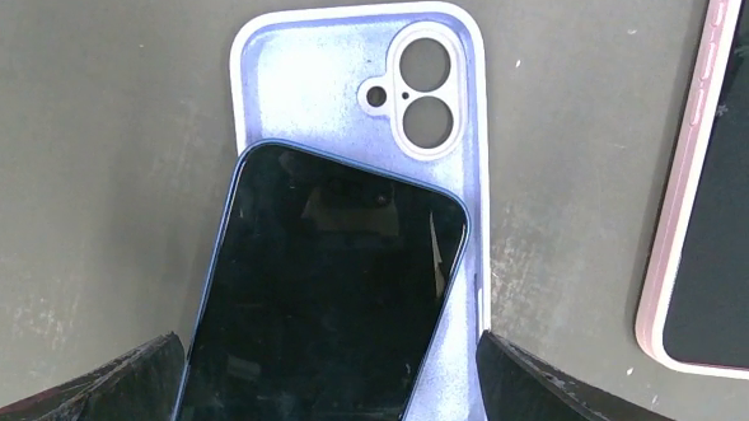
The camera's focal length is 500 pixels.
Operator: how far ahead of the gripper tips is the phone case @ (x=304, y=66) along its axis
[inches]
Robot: 2.8
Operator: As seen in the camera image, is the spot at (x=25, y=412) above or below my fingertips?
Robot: Below.
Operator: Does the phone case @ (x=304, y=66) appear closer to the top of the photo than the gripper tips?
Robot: Yes.
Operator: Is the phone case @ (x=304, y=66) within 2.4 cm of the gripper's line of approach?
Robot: No.
